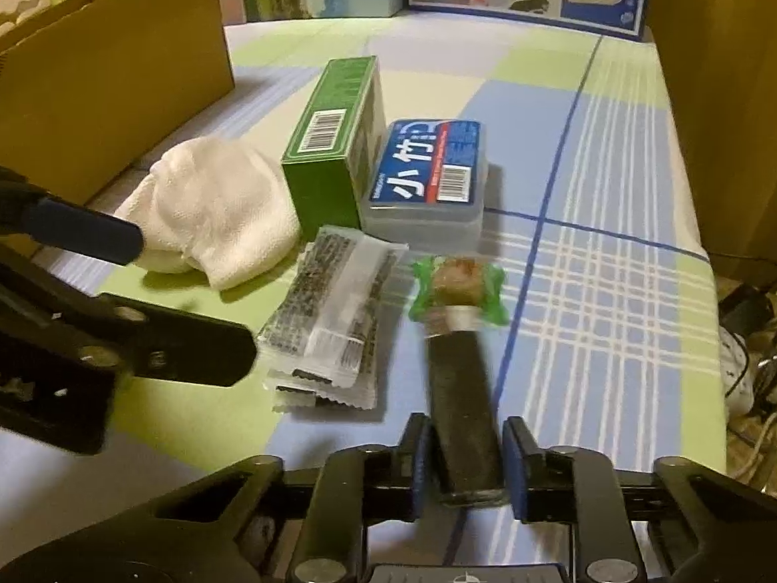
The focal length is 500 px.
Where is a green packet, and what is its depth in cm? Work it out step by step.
Location: (446, 278)
Edge pixels: (418, 288), (500, 292)
Size in pixels = sqrt((500 - 418)^2 + (292 - 288)^2) = 82 px
Actual size: about 3.6 cm
Distance = focal length * actual size / size in pixels = 500 * 3.6 / 82 = 22.0 cm
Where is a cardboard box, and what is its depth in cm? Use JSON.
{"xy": [80, 89], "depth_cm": 23.3}
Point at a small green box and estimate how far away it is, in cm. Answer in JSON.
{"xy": [335, 143], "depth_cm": 20.8}
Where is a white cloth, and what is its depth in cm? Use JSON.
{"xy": [213, 206], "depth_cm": 21.3}
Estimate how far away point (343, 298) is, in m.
0.19
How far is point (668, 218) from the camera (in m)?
0.26
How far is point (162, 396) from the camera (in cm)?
18.1
